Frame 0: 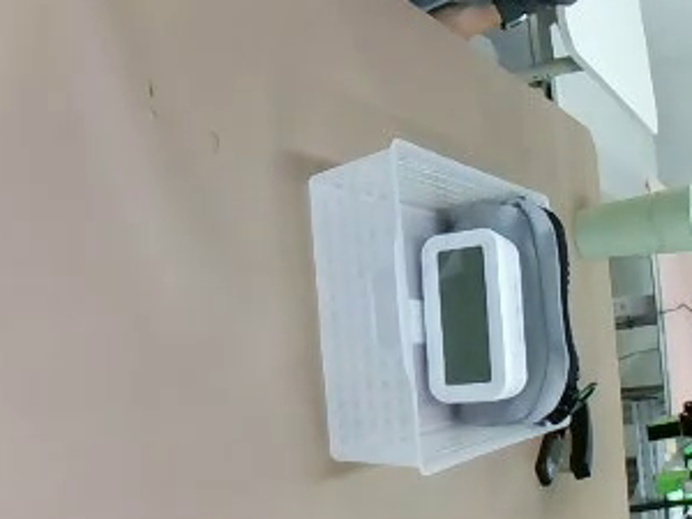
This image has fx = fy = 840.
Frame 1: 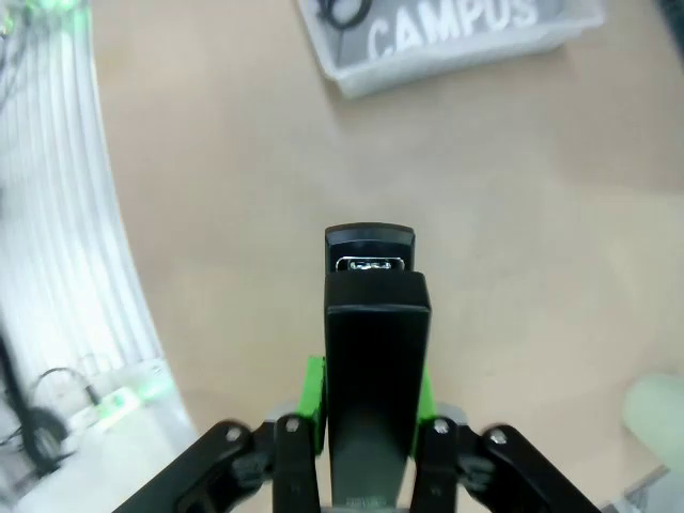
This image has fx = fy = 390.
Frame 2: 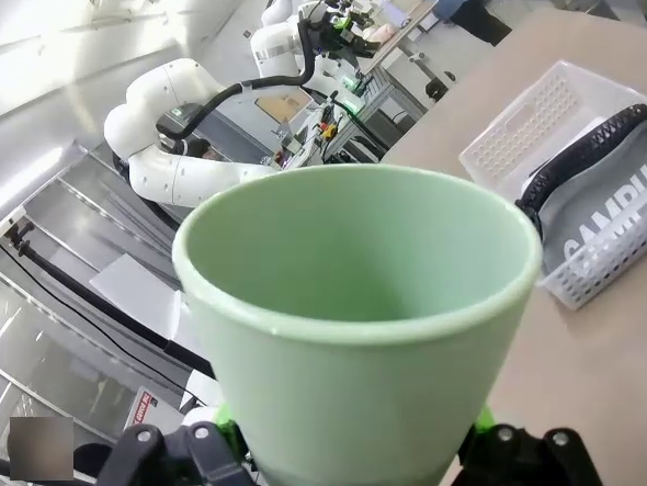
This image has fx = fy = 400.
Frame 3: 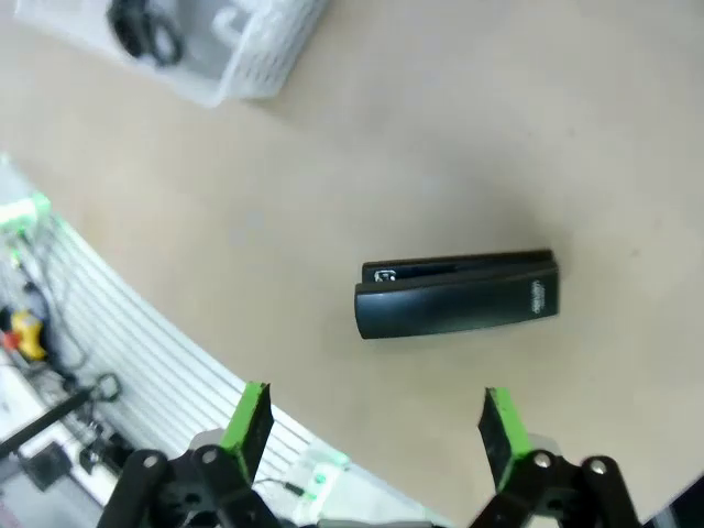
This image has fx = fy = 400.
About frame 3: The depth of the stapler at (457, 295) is 0.198 m.
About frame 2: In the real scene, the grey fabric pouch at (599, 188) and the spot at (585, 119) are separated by 0.219 m, point to point.
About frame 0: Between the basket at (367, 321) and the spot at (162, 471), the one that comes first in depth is the spot at (162, 471).
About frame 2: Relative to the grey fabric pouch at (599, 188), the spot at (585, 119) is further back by 0.147 m.
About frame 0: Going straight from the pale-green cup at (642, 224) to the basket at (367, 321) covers 0.590 m.
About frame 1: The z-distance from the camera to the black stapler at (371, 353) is 0.107 m.
